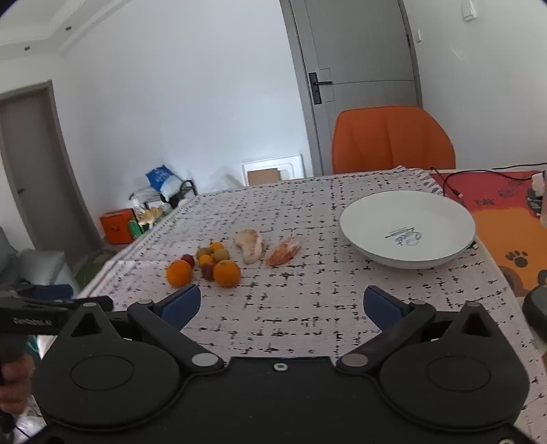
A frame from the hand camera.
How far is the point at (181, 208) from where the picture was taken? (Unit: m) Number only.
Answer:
0.689
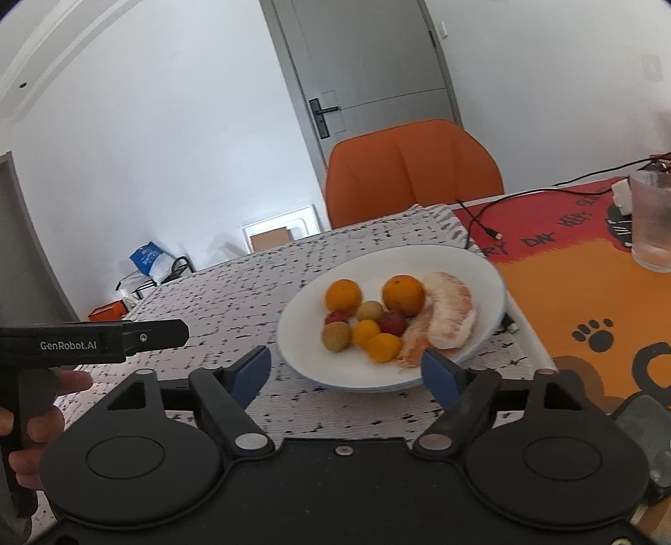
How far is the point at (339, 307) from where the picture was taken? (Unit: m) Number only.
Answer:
0.313
